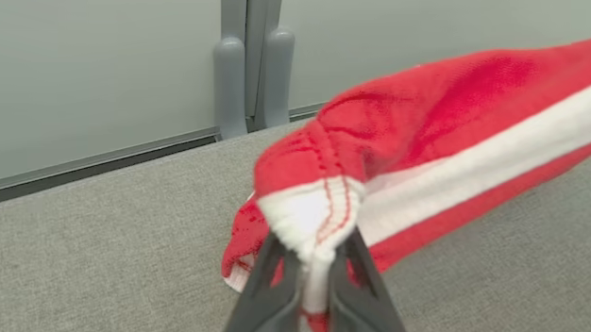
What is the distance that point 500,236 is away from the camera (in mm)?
302

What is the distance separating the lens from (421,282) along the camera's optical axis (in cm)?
27.3

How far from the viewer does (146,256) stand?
26.5 centimetres

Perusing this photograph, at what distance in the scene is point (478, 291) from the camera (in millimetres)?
274

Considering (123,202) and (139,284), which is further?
(123,202)

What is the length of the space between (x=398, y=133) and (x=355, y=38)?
585 millimetres

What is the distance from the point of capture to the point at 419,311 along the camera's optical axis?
0.855 ft

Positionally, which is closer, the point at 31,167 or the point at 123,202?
the point at 123,202

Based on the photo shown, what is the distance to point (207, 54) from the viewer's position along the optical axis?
1.910 feet

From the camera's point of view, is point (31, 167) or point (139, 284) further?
point (31, 167)

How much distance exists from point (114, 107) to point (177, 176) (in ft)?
1.057

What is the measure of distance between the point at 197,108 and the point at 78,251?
15.81 inches

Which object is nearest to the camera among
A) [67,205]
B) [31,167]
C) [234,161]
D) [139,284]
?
[139,284]

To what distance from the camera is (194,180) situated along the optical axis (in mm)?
309

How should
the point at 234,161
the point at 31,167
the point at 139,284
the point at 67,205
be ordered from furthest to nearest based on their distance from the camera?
the point at 31,167 → the point at 234,161 → the point at 67,205 → the point at 139,284

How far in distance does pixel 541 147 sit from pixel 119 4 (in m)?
0.469

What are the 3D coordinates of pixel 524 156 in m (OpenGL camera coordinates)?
(0.058, 0.003, -0.117)

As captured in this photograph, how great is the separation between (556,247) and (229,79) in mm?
440

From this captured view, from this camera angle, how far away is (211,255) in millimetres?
270

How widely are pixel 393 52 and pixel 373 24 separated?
7.9cm

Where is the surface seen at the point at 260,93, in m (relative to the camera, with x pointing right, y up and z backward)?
(-0.050, 0.102, -0.667)

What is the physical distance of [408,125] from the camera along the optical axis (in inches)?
4.58

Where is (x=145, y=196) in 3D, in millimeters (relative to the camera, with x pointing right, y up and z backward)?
(-96, -20, -296)
